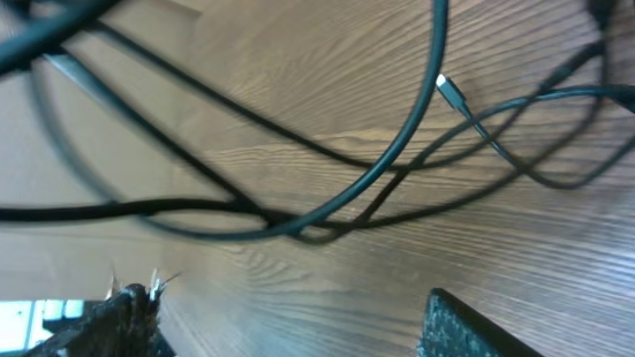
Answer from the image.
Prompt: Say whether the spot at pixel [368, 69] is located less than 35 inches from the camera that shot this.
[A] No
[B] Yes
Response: [B] Yes

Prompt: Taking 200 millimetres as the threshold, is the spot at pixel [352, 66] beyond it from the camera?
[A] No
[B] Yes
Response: [B] Yes

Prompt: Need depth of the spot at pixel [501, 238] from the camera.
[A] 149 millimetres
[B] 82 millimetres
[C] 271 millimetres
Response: [C] 271 millimetres

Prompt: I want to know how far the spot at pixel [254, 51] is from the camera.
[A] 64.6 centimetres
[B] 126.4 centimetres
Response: [A] 64.6 centimetres

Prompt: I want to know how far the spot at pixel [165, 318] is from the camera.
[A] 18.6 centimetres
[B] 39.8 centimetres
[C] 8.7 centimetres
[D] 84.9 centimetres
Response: [D] 84.9 centimetres

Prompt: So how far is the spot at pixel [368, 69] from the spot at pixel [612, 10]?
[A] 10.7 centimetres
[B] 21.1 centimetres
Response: [B] 21.1 centimetres

